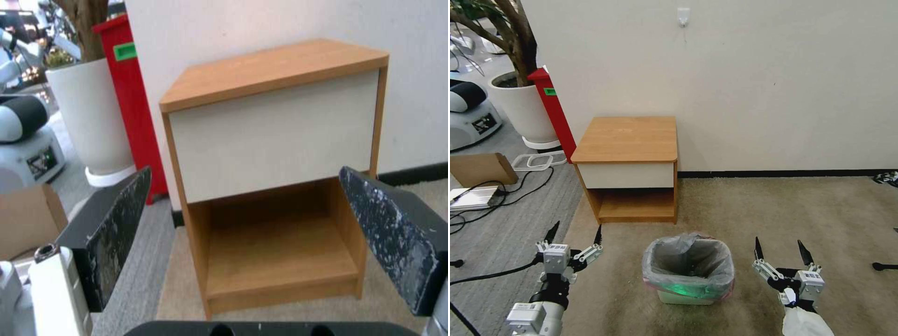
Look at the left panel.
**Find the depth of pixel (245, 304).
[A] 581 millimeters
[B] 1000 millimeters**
[A]

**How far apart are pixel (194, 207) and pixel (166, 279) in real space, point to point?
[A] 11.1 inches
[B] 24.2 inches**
[A]

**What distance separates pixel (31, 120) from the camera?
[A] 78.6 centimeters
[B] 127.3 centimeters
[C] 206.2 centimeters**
[B]

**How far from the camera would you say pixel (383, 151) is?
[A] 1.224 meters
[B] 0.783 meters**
[B]

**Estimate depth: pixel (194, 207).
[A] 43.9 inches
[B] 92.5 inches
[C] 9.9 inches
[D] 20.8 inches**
[D]

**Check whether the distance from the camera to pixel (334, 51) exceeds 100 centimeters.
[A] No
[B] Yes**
[A]

